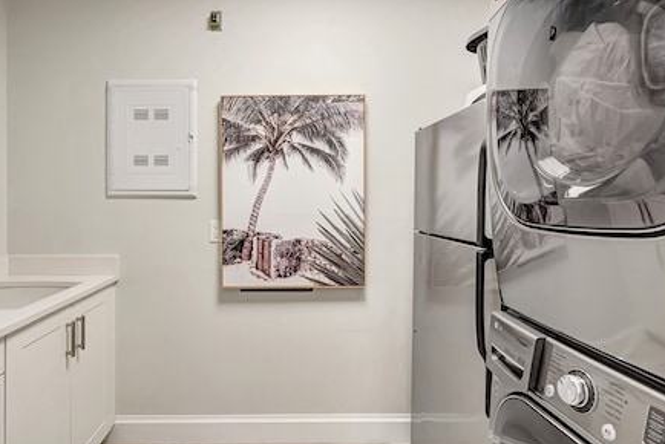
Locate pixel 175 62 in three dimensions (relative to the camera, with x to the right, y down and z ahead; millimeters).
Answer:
(-847, -861, 2372)

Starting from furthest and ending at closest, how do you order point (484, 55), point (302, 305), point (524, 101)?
point (302, 305) > point (484, 55) > point (524, 101)

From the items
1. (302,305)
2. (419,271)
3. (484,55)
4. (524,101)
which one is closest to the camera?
(524,101)

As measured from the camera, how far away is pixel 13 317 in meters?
1.47

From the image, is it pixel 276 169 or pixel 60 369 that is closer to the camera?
pixel 60 369

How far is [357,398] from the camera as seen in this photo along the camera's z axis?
254 centimetres

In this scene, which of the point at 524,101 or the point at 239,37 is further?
the point at 239,37

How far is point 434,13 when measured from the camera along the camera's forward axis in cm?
247

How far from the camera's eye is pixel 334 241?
2.46 m

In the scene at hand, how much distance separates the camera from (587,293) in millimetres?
886

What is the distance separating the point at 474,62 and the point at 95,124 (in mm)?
2039

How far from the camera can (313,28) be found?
2.42 meters

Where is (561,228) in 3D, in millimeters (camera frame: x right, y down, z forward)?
(434, 11, 941)

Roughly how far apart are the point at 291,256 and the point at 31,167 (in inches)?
58.5

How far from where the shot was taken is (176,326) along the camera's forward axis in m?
2.44

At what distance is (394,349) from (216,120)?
155 cm

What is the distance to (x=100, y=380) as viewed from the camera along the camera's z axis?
221 centimetres

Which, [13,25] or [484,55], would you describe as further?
[13,25]

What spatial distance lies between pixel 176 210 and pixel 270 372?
3.29 feet

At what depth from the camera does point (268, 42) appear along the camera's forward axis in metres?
2.41

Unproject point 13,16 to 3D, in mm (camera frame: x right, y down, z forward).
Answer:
(-1722, -1111, 2283)

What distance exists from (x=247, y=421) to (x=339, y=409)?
491 mm

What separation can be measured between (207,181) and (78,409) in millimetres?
1216
